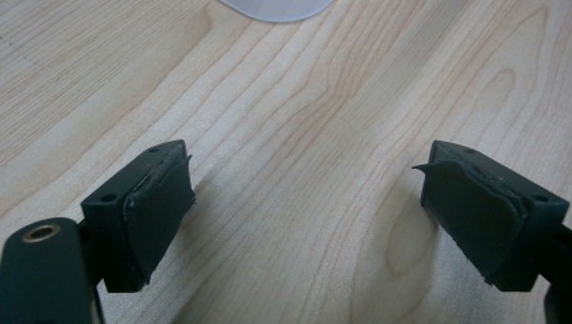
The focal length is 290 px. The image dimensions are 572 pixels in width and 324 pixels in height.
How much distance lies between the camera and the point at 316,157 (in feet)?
0.352

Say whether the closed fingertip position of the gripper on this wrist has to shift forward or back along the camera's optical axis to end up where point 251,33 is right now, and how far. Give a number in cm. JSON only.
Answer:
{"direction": "forward", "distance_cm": 2.2}

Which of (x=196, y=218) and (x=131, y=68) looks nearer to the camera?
(x=196, y=218)

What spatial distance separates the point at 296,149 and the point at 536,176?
0.288 feet

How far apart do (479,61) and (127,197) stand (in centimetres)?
14.5

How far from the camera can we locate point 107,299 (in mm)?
87

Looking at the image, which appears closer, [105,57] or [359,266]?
[359,266]

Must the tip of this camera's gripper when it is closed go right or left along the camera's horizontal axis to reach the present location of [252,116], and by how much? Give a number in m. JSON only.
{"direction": "left", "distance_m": 0.023}

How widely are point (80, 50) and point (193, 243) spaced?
103 mm

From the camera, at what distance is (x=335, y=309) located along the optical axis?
0.285 ft

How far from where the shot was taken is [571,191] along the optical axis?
10.3 centimetres

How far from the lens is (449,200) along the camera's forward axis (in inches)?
3.06

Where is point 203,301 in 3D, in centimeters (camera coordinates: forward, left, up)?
(8.8, 2.5, -4.2)

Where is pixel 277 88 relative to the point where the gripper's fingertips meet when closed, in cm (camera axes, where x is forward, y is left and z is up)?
(0.9, 1.4, 3.2)

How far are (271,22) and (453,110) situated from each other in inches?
3.47

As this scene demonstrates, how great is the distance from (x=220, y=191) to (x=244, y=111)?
0.110ft

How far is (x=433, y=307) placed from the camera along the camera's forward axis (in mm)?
87

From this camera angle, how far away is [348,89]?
12.0 centimetres

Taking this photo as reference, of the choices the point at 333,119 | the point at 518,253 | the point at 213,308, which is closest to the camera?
the point at 518,253

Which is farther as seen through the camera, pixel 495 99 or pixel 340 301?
pixel 495 99

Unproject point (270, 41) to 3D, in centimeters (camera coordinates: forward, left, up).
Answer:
(13.1, 0.7, 5.4)

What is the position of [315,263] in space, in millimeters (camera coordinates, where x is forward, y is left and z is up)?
(92, -9, -32)

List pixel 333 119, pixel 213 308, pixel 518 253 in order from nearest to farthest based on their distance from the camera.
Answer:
pixel 518 253, pixel 213 308, pixel 333 119

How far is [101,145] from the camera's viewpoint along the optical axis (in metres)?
0.110

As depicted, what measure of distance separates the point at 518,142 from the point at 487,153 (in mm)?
14

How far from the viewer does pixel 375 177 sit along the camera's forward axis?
0.104 metres

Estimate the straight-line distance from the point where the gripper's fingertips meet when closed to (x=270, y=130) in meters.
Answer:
0.021
